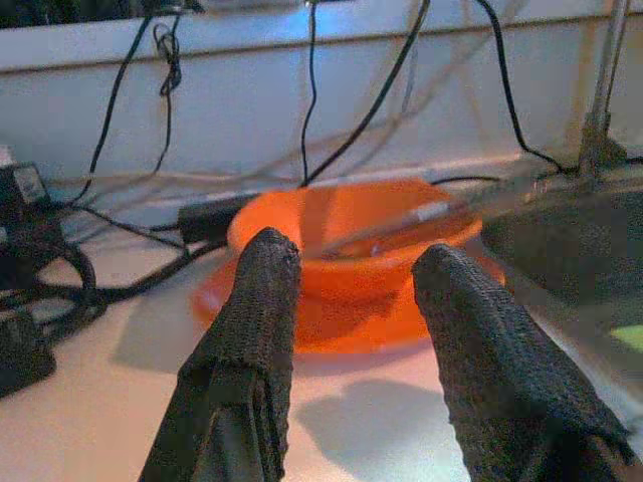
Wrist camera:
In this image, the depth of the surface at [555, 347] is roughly 7 cm.
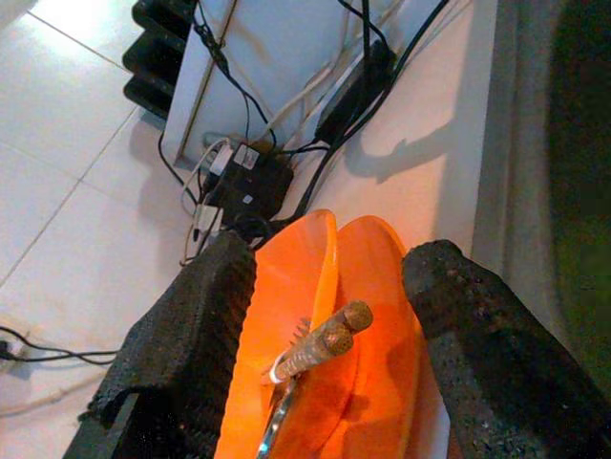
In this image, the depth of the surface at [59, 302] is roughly 66 cm.
